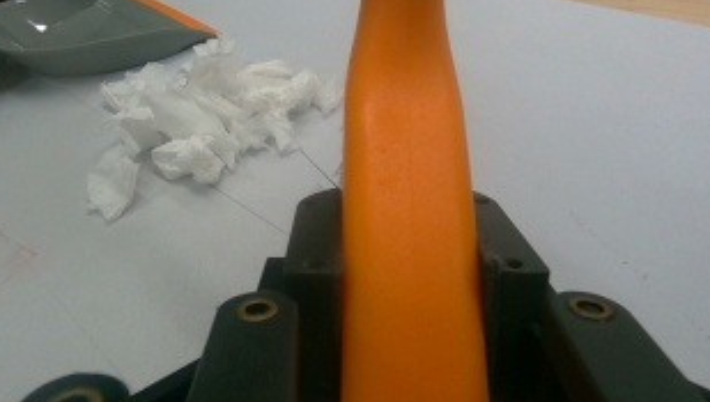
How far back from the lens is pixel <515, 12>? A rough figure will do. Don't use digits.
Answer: three hundred eighty-two millimetres
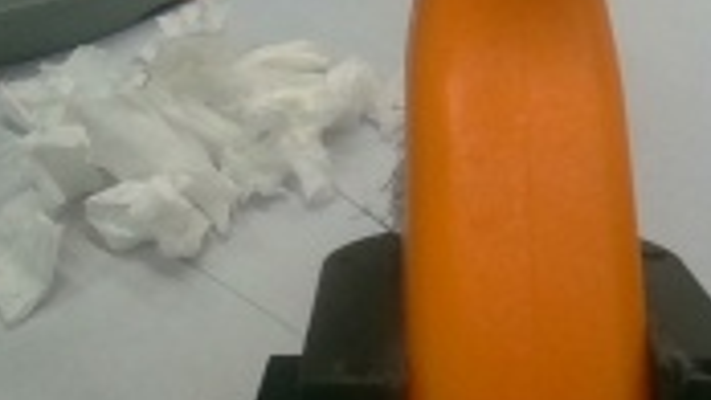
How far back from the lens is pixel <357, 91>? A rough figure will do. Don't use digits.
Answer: three hundred thirty-two millimetres
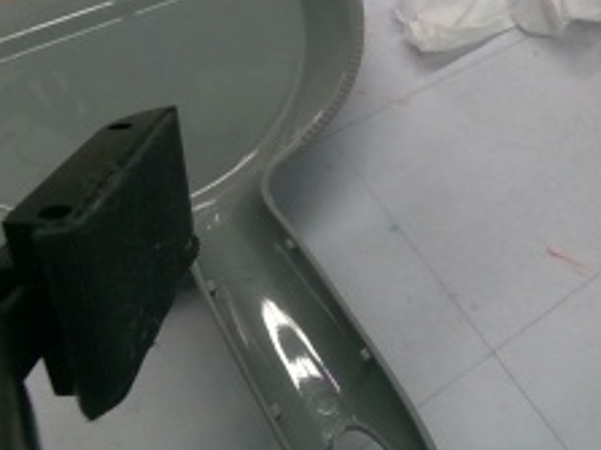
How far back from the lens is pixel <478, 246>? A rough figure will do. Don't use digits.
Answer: one hundred eighty-four millimetres
